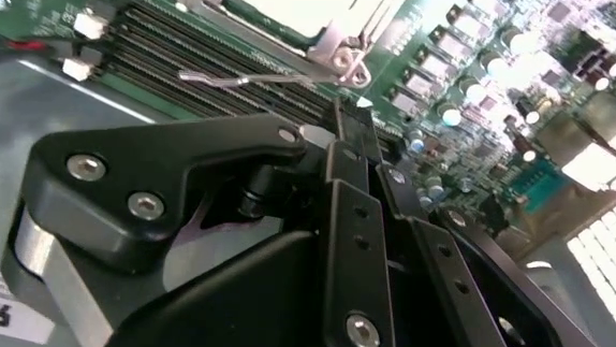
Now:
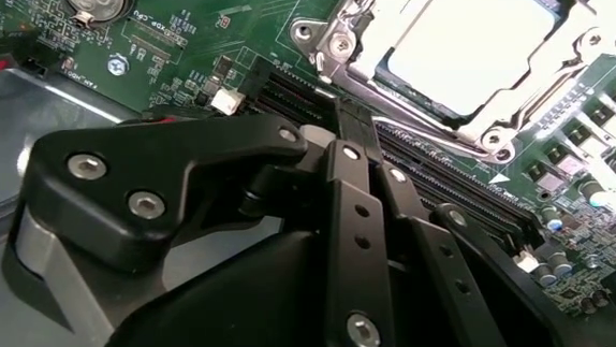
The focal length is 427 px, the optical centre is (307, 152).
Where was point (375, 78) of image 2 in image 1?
[225, 5]
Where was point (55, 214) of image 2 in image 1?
on the gripper
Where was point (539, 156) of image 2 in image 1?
[394, 79]
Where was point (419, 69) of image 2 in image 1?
out of view
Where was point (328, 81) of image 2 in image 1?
[185, 8]
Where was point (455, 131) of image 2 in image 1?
[308, 54]
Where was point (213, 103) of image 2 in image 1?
[77, 28]
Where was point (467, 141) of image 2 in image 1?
[321, 64]
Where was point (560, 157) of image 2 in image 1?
[409, 77]
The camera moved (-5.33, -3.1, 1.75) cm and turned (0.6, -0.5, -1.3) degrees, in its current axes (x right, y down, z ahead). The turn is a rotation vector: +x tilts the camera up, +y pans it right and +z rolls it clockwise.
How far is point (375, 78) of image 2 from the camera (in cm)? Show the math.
Same point in image 1: (225, 5)
Lens distortion: small
Without the rotation = (225, 5) rotated by (-0.6, 0.5, 1.3) degrees = (232, 8)
Shift in x = 232 - 375 = -143 px
Pixels from centre = 232 - 307 = -75 px
Depth = (focal length · move right - pixels from centre · move ahead) / shift = (427 · (-5.33) - (-75) · 1.75) / (-143) = (-2275.91 - (-131.25)) / (-143) = -2144.66 / (-143) = 15.0 cm
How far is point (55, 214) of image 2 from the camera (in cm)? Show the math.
Same point in image 1: it moves with the camera, so can't triangulate
Depth ≈ 7.1 cm
